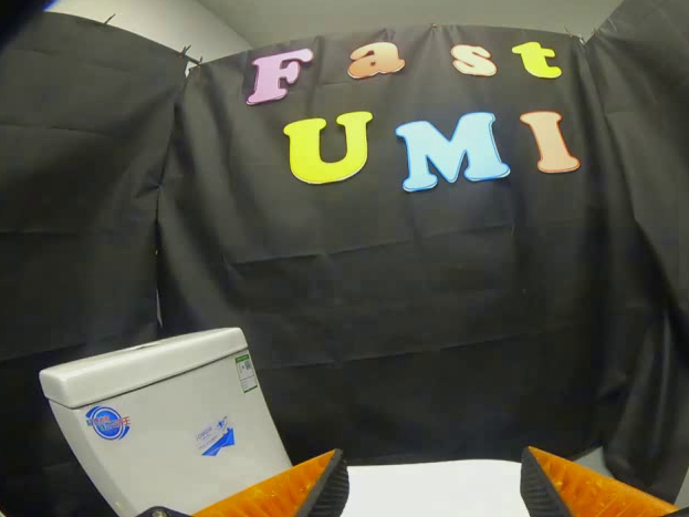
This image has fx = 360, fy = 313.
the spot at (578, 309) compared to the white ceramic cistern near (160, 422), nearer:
The white ceramic cistern near (160, 422).
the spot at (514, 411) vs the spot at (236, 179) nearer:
The spot at (514, 411).
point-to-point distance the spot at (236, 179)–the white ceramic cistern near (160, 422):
110 cm.
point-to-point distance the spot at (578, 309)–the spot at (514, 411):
48 cm.
